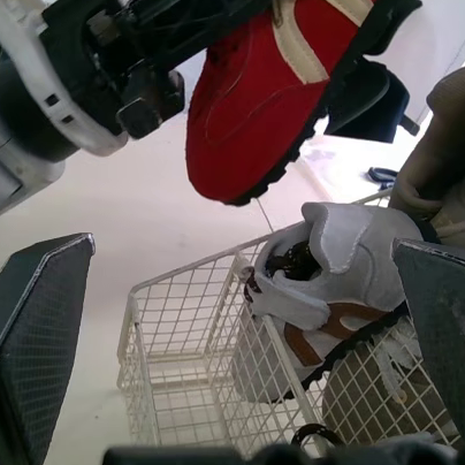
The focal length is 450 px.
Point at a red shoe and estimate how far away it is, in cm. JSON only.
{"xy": [271, 78], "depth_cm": 16.0}
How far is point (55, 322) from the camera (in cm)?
7.8
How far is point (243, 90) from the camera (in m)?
0.16
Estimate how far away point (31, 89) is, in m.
0.16
